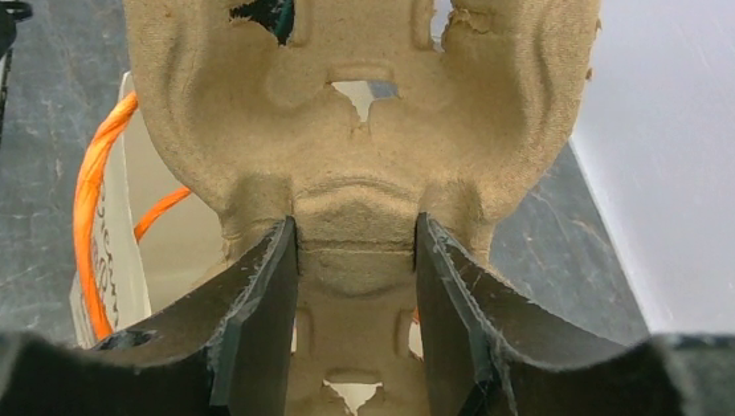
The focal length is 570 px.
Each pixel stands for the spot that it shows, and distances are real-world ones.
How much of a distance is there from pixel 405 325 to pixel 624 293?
0.658 m

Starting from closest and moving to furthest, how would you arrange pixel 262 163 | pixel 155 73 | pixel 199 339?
pixel 199 339 < pixel 155 73 < pixel 262 163

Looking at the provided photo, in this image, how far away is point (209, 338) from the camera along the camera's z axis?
0.242ft

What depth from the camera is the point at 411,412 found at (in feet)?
0.545

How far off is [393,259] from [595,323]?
608 millimetres

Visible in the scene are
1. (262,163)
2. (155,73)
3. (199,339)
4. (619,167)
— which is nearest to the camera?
(199,339)

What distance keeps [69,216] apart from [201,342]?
435 millimetres

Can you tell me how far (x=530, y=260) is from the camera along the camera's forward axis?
0.679m

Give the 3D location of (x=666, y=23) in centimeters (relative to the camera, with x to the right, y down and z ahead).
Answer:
(39.8, -24.5, 74.2)

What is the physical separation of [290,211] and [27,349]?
4.34 inches

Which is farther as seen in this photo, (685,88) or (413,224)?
(685,88)

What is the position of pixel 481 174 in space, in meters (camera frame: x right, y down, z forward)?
(0.029, -0.009, 0.144)

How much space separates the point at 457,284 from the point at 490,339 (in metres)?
0.024

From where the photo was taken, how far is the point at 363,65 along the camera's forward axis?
0.159 m

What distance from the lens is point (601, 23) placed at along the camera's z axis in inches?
32.60

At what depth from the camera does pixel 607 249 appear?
759 millimetres

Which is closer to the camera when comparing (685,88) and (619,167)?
(685,88)

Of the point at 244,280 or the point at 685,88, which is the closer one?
the point at 244,280

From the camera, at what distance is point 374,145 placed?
0.499 feet

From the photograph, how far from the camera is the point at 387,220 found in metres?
0.141

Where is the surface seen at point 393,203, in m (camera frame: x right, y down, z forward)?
(0.006, -0.001, 0.140)

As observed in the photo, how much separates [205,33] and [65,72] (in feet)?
1.496

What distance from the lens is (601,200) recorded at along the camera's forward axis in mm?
804
